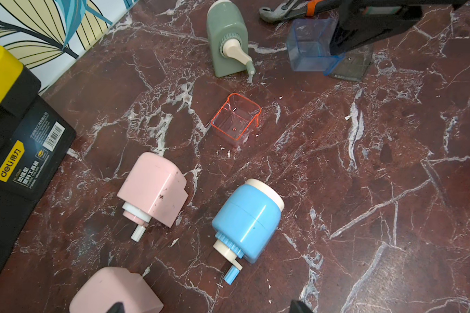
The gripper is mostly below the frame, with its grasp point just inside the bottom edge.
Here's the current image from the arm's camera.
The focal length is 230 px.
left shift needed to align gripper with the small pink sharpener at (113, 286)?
yes
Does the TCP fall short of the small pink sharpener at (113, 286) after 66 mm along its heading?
yes
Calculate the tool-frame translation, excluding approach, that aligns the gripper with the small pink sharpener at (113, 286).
left: 94 mm; down: 105 mm
